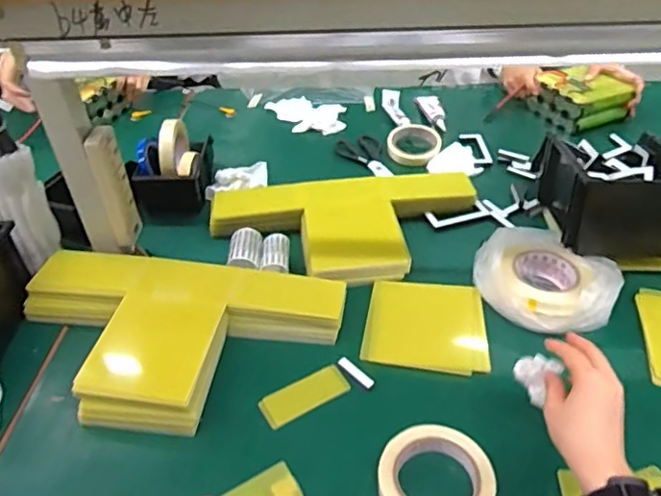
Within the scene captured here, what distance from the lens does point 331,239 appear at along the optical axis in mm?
822

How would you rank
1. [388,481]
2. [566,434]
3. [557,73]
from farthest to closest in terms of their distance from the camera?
[557,73], [388,481], [566,434]

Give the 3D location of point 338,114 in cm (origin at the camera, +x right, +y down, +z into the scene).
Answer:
(1.7, -28.2, 117.2)

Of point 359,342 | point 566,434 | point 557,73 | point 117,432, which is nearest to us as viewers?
point 566,434

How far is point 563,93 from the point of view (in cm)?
106.8

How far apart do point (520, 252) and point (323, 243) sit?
276 mm

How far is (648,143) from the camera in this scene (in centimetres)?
84.5

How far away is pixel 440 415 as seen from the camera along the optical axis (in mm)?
629

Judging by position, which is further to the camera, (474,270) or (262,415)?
(474,270)

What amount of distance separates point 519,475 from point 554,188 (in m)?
0.478

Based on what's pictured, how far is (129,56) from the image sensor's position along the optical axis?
1.778ft

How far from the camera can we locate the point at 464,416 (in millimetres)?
625

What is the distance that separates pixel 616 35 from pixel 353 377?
46.0cm

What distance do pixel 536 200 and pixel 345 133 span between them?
402 mm

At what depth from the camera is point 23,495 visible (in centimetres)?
57.5

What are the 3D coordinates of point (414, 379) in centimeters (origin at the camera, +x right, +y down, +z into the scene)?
(9.9, 15.4, 66.6)

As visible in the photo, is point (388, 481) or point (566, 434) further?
point (388, 481)

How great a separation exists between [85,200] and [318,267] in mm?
333

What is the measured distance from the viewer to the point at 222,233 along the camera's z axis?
88.5 cm

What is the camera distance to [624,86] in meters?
1.065

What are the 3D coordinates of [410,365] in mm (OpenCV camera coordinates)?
(97, 142, 683)

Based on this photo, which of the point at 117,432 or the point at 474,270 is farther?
the point at 474,270

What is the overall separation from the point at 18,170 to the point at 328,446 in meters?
0.524
